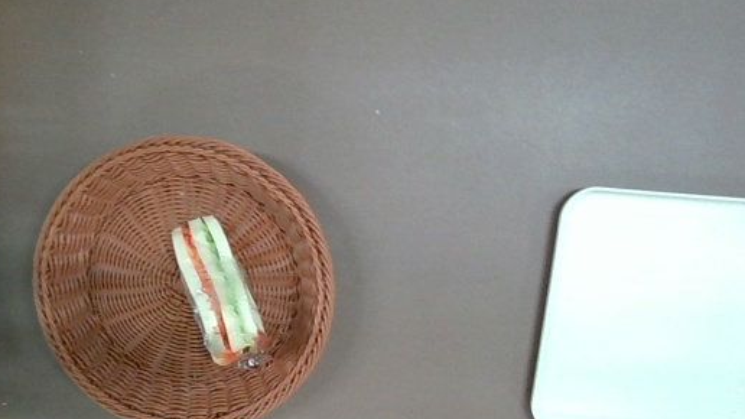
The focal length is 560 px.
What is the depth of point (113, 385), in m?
0.57
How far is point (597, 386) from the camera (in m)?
0.60
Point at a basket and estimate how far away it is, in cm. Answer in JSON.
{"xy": [94, 285], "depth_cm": 58.0}
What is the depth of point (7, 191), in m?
0.58
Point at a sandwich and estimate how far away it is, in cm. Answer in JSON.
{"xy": [217, 291], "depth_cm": 49.8}
